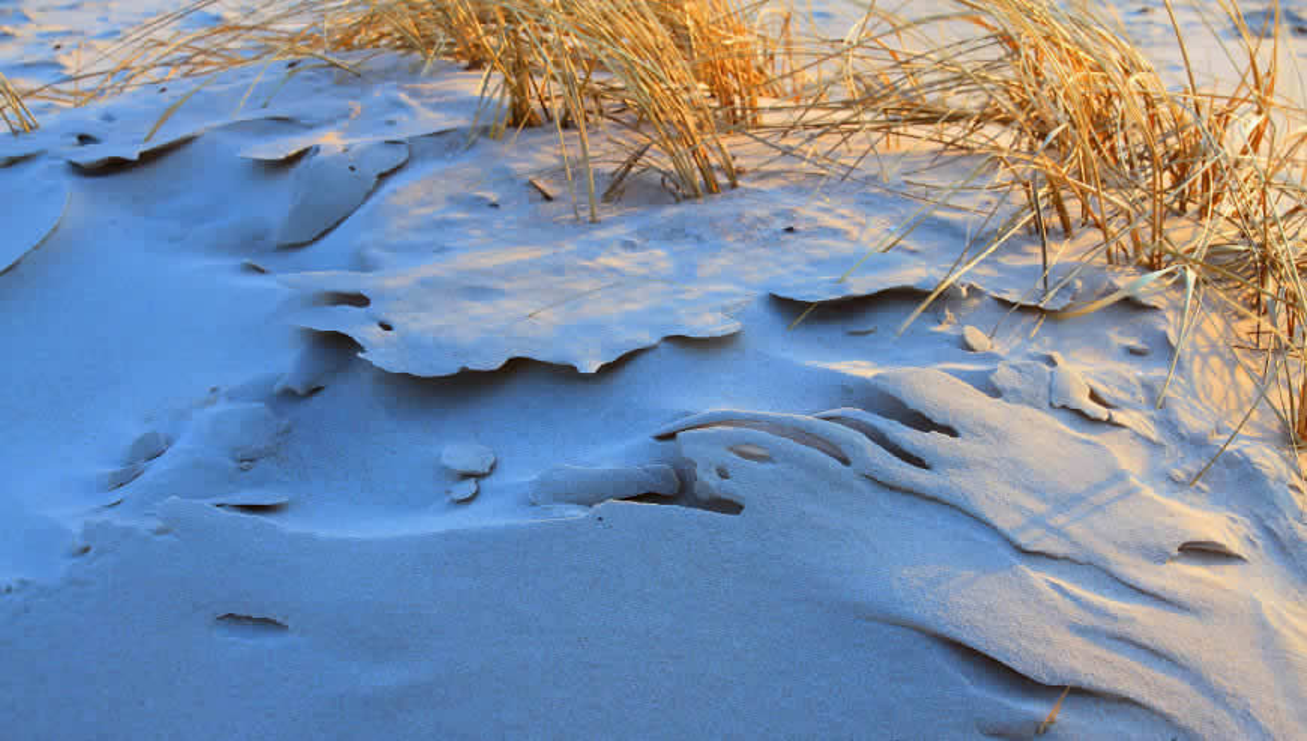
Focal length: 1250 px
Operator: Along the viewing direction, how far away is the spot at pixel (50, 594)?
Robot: 103.3 centimetres
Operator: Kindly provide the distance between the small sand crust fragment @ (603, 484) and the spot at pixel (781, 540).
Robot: 16.6 centimetres
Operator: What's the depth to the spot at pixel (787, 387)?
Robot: 123.2 centimetres
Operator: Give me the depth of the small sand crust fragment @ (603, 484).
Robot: 109.7 centimetres
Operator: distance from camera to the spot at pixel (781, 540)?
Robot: 104.2 centimetres
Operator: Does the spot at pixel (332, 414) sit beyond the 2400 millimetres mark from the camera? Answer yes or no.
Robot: no
